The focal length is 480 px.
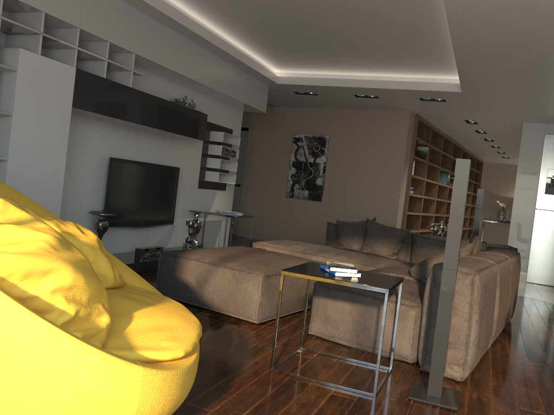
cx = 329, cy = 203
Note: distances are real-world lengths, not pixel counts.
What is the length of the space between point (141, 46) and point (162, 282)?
229cm

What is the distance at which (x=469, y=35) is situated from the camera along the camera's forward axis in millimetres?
4074

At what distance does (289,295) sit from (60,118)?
90.4 inches

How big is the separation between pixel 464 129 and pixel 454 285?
686 centimetres

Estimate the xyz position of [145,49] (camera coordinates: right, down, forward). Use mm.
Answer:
(-1768, -1475, 4574)

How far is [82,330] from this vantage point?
4.94 feet

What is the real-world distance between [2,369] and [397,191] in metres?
6.77

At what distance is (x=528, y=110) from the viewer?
21.8 ft

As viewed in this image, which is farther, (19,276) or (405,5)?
(405,5)

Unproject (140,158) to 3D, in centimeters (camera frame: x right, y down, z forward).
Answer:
(-208, -49, 523)

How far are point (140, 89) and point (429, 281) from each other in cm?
384

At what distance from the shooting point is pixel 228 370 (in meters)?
2.55

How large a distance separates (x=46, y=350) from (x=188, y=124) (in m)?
4.38

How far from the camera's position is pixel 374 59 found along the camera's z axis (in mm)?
5735

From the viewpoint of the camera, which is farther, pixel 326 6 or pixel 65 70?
pixel 326 6

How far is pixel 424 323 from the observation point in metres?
2.90

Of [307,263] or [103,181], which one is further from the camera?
[103,181]

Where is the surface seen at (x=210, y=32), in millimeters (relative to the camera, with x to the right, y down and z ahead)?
(-1292, -1850, 5170)

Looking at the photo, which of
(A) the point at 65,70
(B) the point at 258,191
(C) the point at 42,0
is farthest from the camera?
(B) the point at 258,191

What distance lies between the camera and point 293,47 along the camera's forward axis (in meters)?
5.65

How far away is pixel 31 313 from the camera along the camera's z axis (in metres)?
1.24

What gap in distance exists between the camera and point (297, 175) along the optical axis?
336 inches

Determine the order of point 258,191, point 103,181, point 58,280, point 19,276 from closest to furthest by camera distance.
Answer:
point 19,276, point 58,280, point 103,181, point 258,191
